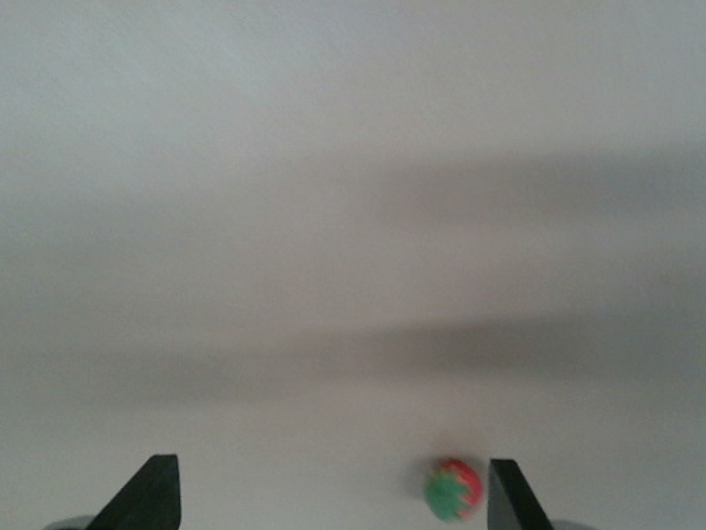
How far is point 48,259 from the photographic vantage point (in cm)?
29.2

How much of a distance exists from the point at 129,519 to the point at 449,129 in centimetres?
20.8

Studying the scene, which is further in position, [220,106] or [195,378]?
[195,378]

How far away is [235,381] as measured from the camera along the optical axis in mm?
304

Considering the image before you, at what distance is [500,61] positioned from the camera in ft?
0.80

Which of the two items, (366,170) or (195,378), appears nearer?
(366,170)

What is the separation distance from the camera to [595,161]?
9.95 inches

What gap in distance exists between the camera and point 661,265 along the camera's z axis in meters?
0.26

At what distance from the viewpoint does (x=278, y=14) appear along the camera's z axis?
0.810 feet

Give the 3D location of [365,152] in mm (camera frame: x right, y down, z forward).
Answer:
(6, -56, 261)

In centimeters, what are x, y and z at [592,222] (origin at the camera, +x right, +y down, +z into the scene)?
(12.2, -2.1, 26.1)

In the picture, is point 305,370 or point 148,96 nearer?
point 148,96

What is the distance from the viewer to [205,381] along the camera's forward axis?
1.003ft

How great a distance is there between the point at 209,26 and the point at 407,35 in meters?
0.09

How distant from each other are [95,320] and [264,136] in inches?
5.69

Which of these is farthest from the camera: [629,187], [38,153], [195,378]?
[195,378]

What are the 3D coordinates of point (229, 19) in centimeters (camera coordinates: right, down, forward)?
(-5.8, -11.5, 25.0)

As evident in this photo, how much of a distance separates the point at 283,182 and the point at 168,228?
67 millimetres

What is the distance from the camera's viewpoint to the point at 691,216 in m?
0.26

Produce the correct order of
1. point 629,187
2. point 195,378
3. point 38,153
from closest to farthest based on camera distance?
point 629,187
point 38,153
point 195,378

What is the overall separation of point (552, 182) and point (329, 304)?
13.1 centimetres

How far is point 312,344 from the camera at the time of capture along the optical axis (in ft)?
0.96

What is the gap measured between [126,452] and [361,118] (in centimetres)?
24.5
